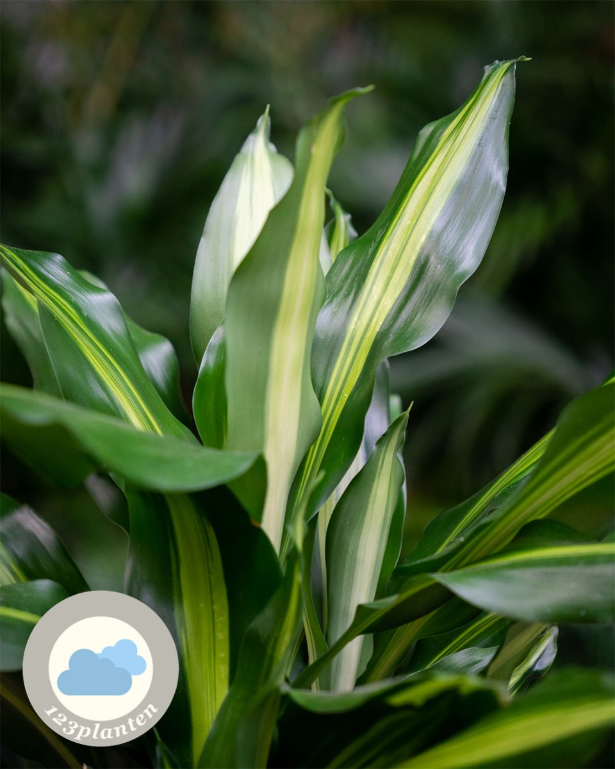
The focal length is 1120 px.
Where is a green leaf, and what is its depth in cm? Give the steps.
Pixel: (280, 320)
Edge pixels: (270, 539), (332, 99)
Apparent size = sqrt((332 - 270)^2 + (539 - 99)^2) = 444 px
Physical size ≈ 20.3 cm
Distance from the camera = focal length * physical size / apparent size = 1120 * 20.3 / 444 = 51.2 cm
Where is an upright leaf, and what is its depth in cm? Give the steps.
Pixel: (408, 268)
Edge pixels: (295, 495), (512, 61)
Apparent size = sqrt((512 - 295)^2 + (495 - 61)^2) = 485 px
Physical size ≈ 26.0 cm
Distance from the camera = focal length * physical size / apparent size = 1120 * 26.0 / 485 = 60.0 cm
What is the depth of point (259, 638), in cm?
49.1
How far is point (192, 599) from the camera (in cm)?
53.4
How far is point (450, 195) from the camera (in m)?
0.599
